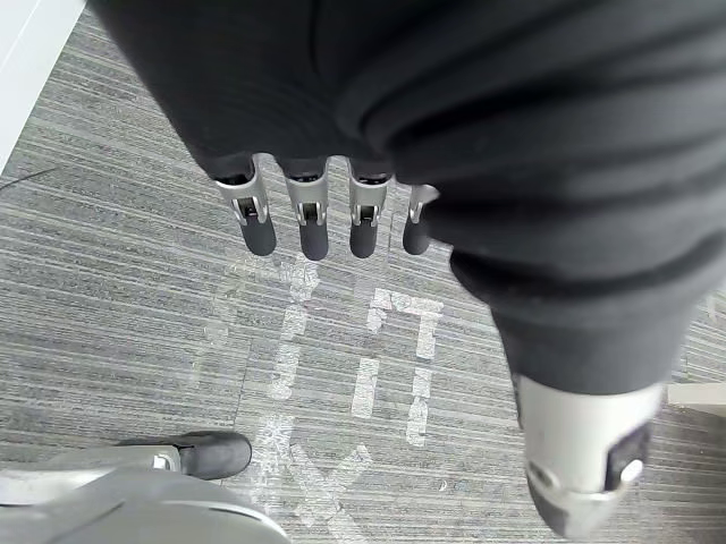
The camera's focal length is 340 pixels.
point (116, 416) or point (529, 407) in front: point (529, 407)
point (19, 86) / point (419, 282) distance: 71 cm
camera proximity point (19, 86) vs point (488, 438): point (19, 86)
